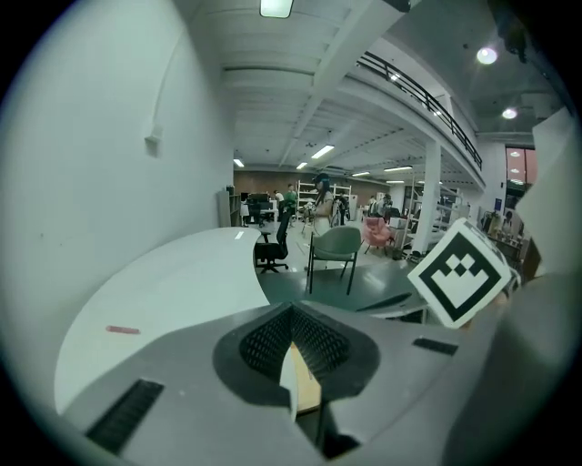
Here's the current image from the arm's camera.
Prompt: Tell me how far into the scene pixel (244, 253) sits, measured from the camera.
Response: Roughly 58.8 cm from the viewpoint.

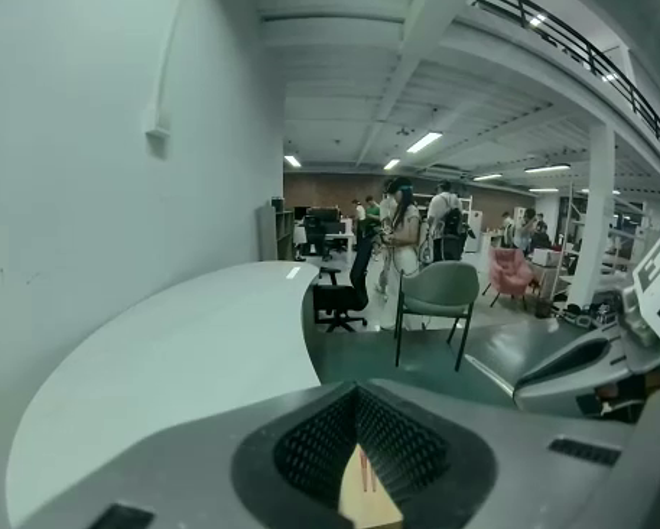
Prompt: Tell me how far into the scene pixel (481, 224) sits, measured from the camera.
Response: Roughly 444.8 cm from the viewpoint.

